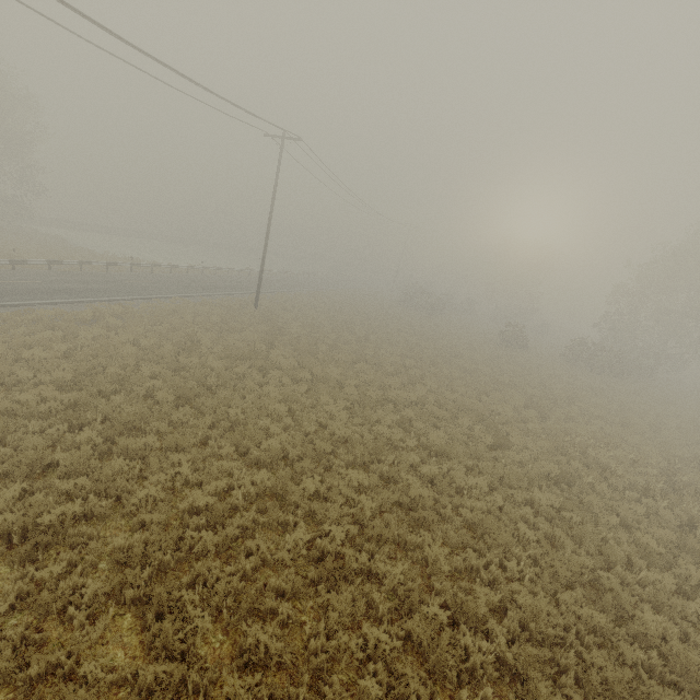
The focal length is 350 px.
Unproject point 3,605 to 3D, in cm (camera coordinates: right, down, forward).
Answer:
(-478, 353, 484)

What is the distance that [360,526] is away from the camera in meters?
8.24

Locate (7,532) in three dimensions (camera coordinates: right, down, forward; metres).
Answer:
(-5.95, 3.16, 6.07)

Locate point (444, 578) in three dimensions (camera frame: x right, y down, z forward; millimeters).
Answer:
(1935, 4665, 7160)

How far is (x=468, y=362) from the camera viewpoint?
1014 inches

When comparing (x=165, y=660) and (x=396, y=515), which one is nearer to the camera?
(x=165, y=660)

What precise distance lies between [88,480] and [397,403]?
36.0ft

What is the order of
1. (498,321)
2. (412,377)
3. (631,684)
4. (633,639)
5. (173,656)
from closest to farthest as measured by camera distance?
(173,656) → (631,684) → (633,639) → (412,377) → (498,321)

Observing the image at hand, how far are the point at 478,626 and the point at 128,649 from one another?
221 inches

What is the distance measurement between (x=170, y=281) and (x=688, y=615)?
3242 cm

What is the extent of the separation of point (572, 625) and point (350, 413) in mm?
8766

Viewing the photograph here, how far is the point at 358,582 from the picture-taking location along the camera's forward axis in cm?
659

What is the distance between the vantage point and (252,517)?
7480mm

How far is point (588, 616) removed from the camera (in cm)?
678

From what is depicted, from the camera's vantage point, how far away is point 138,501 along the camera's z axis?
7.10m

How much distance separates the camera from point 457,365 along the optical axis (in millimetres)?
23172

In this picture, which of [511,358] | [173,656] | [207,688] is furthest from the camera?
[511,358]

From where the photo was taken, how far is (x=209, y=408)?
1137cm

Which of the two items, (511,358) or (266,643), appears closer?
(266,643)

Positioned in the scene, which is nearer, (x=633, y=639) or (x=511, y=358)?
(x=633, y=639)

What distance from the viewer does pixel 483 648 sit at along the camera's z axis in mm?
5977
